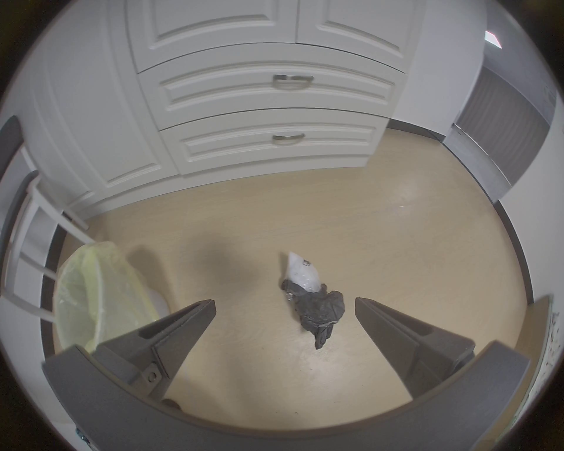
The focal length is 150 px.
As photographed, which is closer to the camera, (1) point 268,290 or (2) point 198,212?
(1) point 268,290

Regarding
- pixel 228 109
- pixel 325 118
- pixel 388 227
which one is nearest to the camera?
pixel 228 109

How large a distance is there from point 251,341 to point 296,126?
0.62 meters

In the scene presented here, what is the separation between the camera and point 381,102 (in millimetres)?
372

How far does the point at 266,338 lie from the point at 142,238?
0.54 m

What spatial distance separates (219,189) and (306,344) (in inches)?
22.72

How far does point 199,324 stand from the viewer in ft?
0.23

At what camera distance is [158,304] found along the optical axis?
0.30 m

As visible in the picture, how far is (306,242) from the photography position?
451 millimetres

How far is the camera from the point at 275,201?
529mm

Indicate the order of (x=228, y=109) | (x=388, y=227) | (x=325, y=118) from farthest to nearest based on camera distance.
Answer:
1. (x=388, y=227)
2. (x=325, y=118)
3. (x=228, y=109)

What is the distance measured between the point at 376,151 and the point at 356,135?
39.7cm

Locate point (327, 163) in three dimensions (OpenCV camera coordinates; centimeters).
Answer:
(19.3, -26.4, 60.1)

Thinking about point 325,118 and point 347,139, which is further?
point 347,139

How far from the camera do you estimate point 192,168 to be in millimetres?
476

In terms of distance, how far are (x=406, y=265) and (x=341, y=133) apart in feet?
1.68

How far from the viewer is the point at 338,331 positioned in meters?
0.32

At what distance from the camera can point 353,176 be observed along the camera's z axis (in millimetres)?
623

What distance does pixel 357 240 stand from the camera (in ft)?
1.50

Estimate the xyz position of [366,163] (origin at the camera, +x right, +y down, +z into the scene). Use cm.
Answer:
(43.5, -31.8, 68.5)

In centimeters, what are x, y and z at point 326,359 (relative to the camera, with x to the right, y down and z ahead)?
(10.9, 32.4, 28.7)

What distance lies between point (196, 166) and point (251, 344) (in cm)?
57.0
